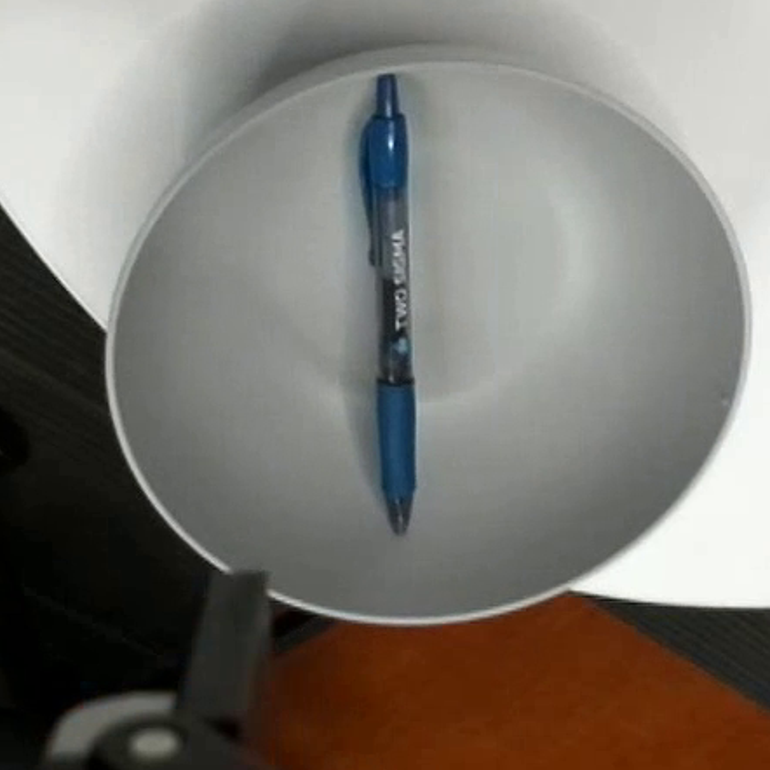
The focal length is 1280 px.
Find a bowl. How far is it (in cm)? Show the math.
Position in the image: (594, 352)
Endpoints: (332, 615), (519, 66)
Size in the image = √((519 − 332)² + (615 − 66)²) = 580 px
True size ≈ 16.7 cm
Depth = focal length × true size ÷ size in the image = 1280 × 16.7 ÷ 580 = 36.9 cm
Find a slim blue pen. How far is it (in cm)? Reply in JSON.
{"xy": [394, 307], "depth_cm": 39.5}
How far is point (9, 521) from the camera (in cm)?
127.0
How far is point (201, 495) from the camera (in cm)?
36.6
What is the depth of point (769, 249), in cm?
41.8
